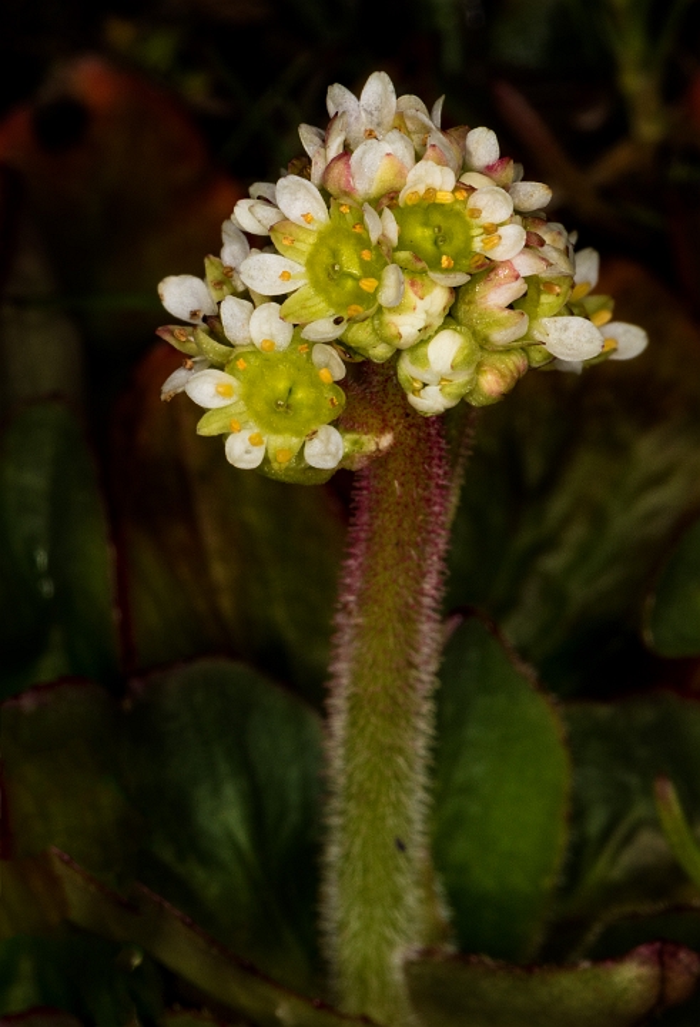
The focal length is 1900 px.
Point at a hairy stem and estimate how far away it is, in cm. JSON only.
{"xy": [387, 713], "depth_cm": 8.0}
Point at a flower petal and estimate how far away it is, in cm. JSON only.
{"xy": [569, 337], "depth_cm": 7.2}
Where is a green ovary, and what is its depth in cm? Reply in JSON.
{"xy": [285, 391], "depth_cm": 7.2}
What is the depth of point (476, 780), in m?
0.091
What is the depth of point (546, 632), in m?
0.106
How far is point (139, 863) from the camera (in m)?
0.088
